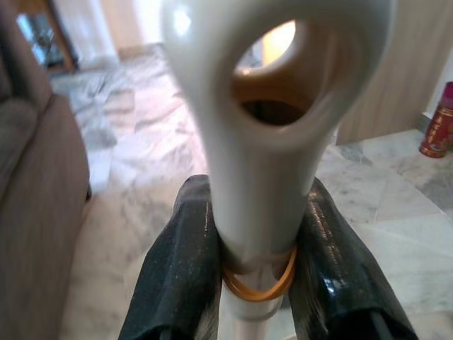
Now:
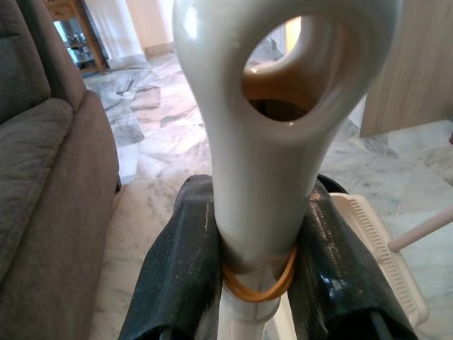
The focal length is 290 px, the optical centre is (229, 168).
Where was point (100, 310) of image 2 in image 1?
[66, 331]
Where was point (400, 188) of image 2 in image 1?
[375, 195]
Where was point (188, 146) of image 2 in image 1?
[164, 153]
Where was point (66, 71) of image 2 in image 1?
[29, 71]
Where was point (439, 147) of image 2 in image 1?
[409, 156]
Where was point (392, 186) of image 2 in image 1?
[368, 194]
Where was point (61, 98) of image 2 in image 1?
[24, 99]
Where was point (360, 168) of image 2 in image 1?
[337, 176]
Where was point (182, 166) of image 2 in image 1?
[157, 173]
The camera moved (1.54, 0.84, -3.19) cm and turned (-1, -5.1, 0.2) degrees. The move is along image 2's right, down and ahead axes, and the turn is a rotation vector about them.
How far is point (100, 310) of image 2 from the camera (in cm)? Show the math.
Match in image 1: (66, 331)
Lens distortion: small
Without the rotation = (66, 331) rotated by (1, 5.1, -0.2) degrees = (100, 318)
Disparity in y = 318 - 310 = 8 px, too small to triangulate
Depth by eye ≈ 90.2 cm
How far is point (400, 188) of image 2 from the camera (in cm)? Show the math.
Match in image 1: (375, 195)
Lens distortion: small
Without the rotation = (375, 195) rotated by (1, 5.1, -0.2) degrees = (409, 191)
Disparity in x = 409 - 400 = 9 px, too small to triangulate
Depth by eye ≈ 110.8 cm
